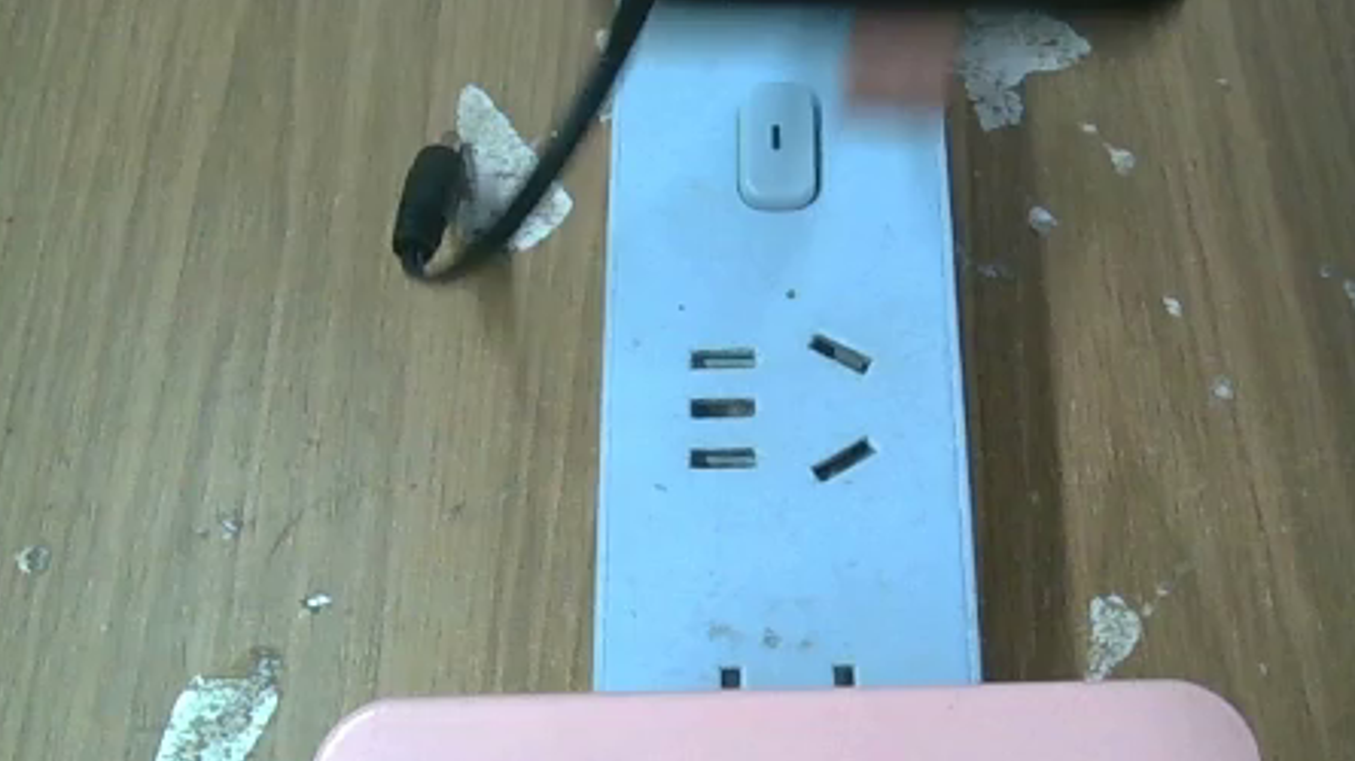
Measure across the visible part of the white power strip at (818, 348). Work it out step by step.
Actual size ≈ 4.2 cm
Endpoints: (607, 348), (957, 348)
Apparent size = 957 - 607 = 350 px
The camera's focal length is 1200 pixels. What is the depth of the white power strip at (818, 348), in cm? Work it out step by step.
Distance from the camera = focal length · actual size / apparent size = 1200 · 4.2 / 350 = 14.4 cm
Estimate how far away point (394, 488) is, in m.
0.173
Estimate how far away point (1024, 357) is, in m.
0.180
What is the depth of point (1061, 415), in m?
0.177
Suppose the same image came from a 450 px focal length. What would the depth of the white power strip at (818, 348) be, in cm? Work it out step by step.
Distance from the camera = focal length · actual size / apparent size = 450 · 4.2 / 350 = 5.4 cm
